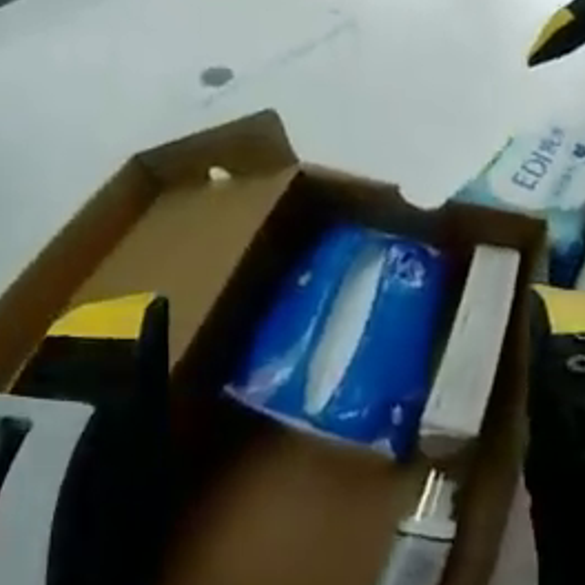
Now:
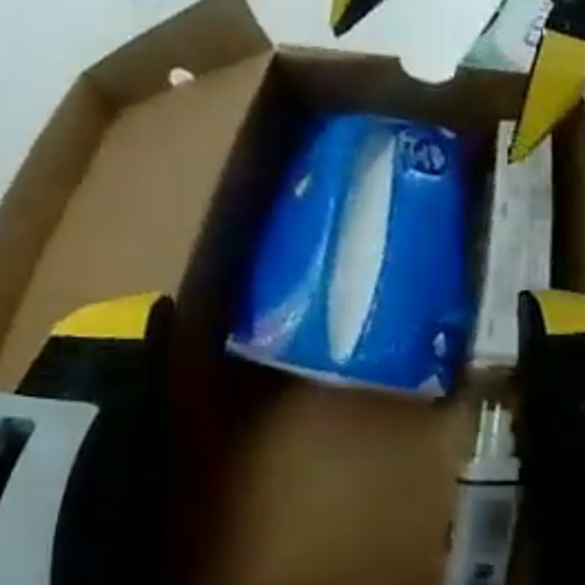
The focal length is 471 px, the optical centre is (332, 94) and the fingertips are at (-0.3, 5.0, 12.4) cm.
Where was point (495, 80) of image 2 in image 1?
[480, 214]
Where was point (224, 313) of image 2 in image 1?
[225, 367]
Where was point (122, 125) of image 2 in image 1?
[161, 206]
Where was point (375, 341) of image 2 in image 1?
[344, 402]
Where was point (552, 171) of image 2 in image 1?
[516, 291]
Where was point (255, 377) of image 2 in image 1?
[241, 425]
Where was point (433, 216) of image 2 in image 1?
[408, 313]
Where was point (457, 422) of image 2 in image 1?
[404, 486]
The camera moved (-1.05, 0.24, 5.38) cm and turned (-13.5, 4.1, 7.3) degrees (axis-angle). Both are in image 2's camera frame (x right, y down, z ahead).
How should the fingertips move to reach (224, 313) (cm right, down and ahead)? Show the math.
Match in image 1: (225, 367)
Lens distortion: too large to triangulate
Estimated depth ≈ 17.9 cm
Right of the camera ≈ -4.5 cm
Down from the camera ≈ 9.2 cm
Offset = (right, down, depth) - fingertips = (-4.5, 9.2, 17.9) - (-0.3, 5.0, 12.4) = (-4.2, 4.2, 5.5) cm
Between the fingers? no
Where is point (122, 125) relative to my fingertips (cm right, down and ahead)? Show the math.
Match in image 1: (161, 206)
Lens distortion: too large to triangulate
Estimated depth ≈ 29.3 cm
Right of the camera ≈ -14.0 cm
Down from the camera ≈ 2.0 cm
Offset = (right, down, depth) - fingertips = (-14.0, 2.0, 29.3) - (-0.3, 5.0, 12.4) = (-13.7, -3.0, 16.9) cm
Between the fingers? no
